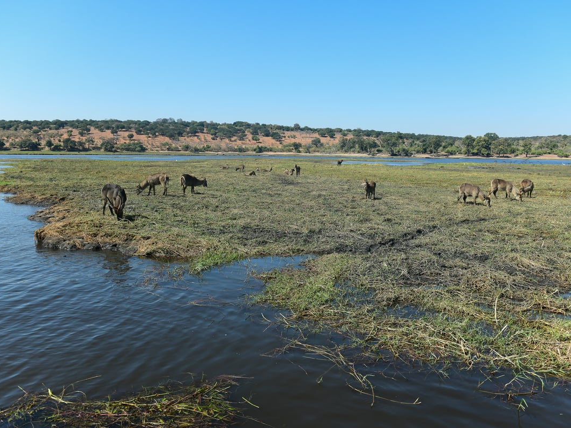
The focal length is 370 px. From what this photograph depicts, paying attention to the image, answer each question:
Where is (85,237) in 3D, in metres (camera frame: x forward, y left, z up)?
(12.40, 6.71, -0.77)

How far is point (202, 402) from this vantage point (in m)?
4.74

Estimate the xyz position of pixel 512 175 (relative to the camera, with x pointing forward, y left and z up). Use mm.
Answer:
(42914, -26286, 4461)

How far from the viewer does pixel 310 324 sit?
7.01 metres

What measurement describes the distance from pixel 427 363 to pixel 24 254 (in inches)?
457

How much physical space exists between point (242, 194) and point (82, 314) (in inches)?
644

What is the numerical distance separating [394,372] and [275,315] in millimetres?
2622

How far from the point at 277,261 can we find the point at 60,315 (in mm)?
5600

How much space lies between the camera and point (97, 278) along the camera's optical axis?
9357 mm

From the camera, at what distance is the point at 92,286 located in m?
8.83

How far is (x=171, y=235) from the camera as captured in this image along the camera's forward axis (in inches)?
491

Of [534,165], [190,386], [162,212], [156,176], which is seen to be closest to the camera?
[190,386]

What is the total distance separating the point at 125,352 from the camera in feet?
19.7

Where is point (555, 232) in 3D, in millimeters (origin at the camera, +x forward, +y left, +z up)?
(13702, -9973, -694)

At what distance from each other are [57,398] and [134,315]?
8.62ft

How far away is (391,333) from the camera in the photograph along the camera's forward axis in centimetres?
644

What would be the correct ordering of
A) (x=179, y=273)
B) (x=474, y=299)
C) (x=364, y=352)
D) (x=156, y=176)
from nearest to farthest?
(x=364, y=352) → (x=474, y=299) → (x=179, y=273) → (x=156, y=176)

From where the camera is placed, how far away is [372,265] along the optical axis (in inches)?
392

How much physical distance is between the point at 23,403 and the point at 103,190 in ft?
40.1

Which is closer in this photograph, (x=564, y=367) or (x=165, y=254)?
(x=564, y=367)

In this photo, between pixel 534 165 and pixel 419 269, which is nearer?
pixel 419 269

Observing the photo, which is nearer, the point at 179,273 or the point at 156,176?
the point at 179,273

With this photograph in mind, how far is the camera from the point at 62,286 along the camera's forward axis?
878cm
